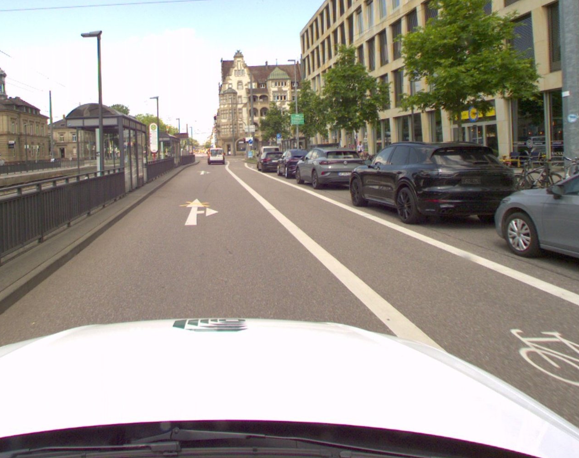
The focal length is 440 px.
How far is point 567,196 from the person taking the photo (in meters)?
6.29

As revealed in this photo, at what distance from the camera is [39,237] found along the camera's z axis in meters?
6.34

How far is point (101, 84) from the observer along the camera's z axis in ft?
35.4

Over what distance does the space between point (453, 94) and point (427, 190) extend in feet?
26.6

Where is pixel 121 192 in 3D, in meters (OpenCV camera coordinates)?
(-5.08, -1.01, 12.67)

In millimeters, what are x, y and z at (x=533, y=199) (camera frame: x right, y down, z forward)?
(3189, -456, 6764)

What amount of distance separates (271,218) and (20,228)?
18.1 feet

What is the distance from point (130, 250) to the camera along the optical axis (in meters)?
6.74

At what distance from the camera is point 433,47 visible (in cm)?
1534

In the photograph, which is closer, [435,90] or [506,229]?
[506,229]

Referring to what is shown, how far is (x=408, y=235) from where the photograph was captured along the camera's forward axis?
327 inches

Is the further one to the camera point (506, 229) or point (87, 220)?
point (87, 220)

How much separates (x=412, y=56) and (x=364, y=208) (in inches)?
271

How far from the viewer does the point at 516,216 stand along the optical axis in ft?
23.3

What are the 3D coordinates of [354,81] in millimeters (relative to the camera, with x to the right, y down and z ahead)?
(3937, -9120, 27850)

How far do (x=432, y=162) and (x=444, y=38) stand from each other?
8069 mm

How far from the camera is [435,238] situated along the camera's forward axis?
320 inches

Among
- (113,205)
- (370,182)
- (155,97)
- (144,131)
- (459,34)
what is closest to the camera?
(113,205)

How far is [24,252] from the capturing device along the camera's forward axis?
5.87 meters

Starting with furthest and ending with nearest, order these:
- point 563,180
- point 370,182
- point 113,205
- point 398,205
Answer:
point 370,182 → point 113,205 → point 398,205 → point 563,180

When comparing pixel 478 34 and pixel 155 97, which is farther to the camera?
pixel 155 97

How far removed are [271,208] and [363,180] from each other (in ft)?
8.00

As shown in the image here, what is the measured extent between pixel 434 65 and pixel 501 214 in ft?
32.4
